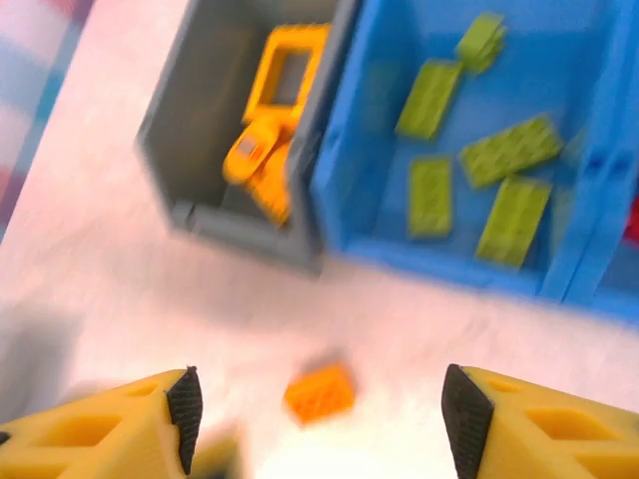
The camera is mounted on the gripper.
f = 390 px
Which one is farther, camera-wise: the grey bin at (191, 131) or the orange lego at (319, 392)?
the grey bin
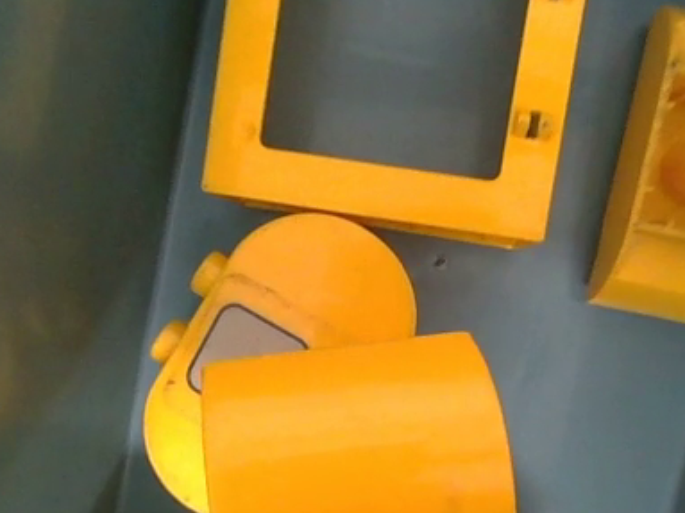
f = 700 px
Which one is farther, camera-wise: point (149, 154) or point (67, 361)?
point (149, 154)
